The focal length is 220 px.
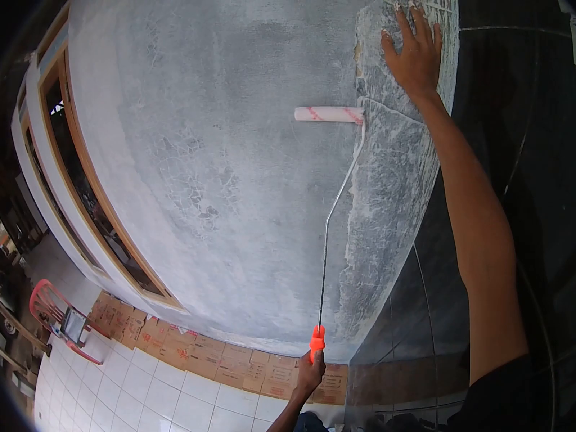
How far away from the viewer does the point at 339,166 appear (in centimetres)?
41.3

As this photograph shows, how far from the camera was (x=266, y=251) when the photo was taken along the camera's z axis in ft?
2.068

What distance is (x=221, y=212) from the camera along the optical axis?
56.5 centimetres

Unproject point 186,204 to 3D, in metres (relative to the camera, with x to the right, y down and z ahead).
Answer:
(-0.281, -0.033, 0.570)

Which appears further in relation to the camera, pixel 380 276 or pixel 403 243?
pixel 380 276

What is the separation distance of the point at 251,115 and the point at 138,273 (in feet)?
9.842

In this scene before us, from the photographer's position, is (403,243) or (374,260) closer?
(403,243)

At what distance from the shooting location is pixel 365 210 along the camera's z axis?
1.550 ft

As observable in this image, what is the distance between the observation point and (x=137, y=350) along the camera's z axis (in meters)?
1.380

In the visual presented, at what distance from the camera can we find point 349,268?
2.006 ft

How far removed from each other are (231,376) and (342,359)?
0.815 m

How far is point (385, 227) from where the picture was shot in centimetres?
49.0

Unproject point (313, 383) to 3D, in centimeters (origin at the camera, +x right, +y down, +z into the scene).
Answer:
(4.9, 37.7, 39.4)

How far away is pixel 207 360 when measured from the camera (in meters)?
1.376

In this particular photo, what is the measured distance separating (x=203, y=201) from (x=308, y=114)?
355 millimetres

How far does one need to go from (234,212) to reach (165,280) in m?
0.728

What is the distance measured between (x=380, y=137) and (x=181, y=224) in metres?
0.589

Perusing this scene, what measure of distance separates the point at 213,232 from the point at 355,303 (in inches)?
21.45

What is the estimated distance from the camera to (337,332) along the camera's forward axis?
938 millimetres

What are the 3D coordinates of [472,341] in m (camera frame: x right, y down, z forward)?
(0.172, 0.120, 0.128)
